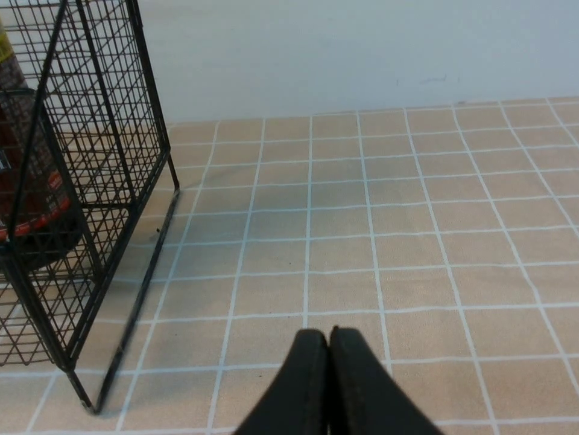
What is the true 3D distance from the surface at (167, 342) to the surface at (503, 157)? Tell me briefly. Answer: Roughly 34.7 centimetres in a straight line.
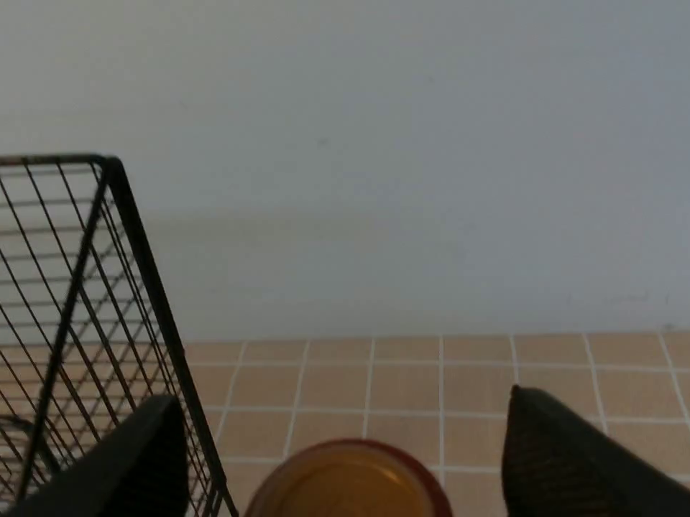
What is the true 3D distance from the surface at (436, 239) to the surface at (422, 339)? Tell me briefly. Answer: Roughly 9.7 centimetres in a straight line.
